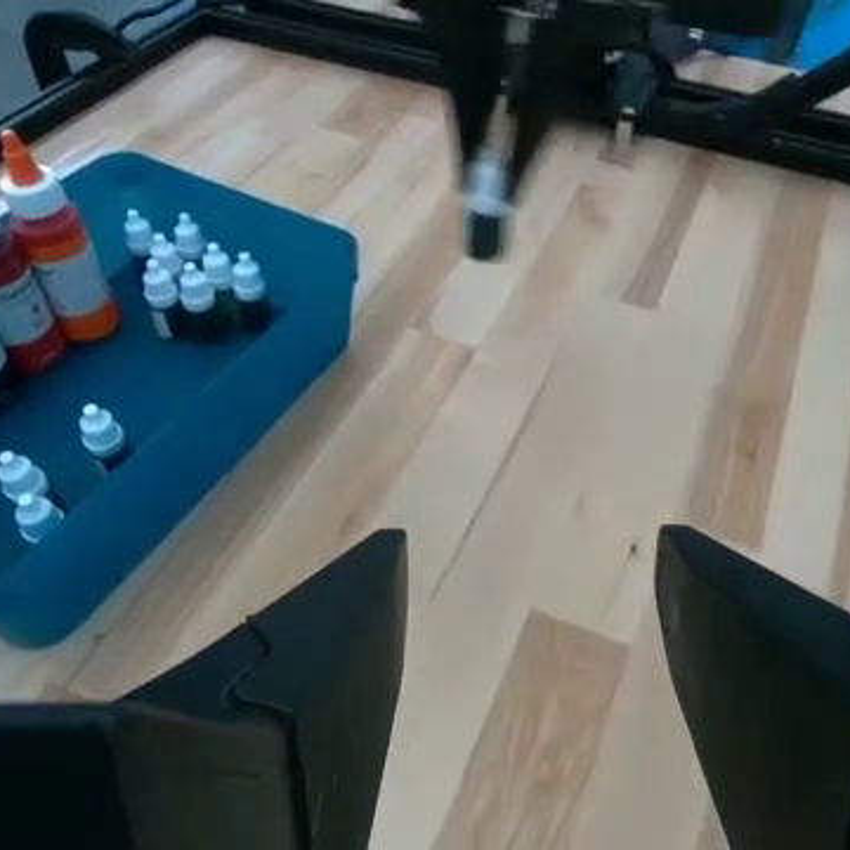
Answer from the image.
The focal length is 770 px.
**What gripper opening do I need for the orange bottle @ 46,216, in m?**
0.032

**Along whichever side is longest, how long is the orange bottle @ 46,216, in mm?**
116

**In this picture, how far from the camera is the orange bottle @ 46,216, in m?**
0.388

